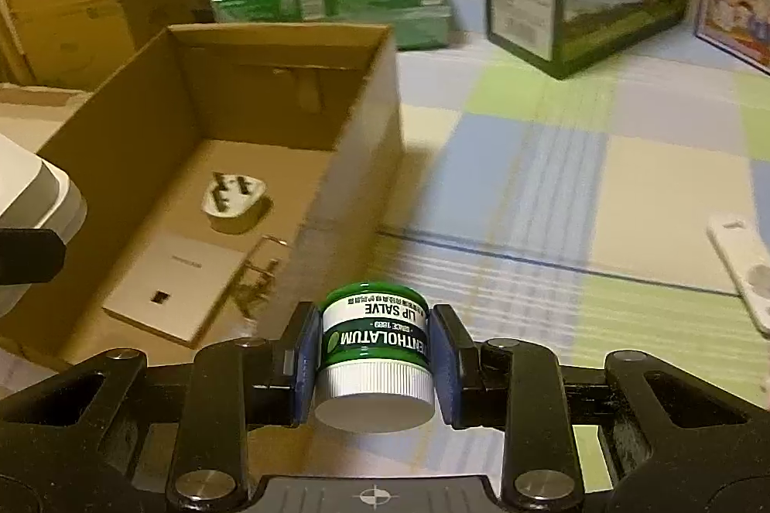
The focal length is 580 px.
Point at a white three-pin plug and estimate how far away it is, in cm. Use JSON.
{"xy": [234, 202], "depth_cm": 46.0}
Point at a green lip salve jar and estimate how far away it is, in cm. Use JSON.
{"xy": [373, 340], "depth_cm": 12.3}
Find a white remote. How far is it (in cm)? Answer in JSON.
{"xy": [750, 282], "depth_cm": 35.1}
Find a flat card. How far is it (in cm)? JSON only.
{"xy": [178, 282], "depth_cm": 41.1}
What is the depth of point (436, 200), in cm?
47.5
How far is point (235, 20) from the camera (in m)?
0.618
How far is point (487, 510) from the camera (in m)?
0.053
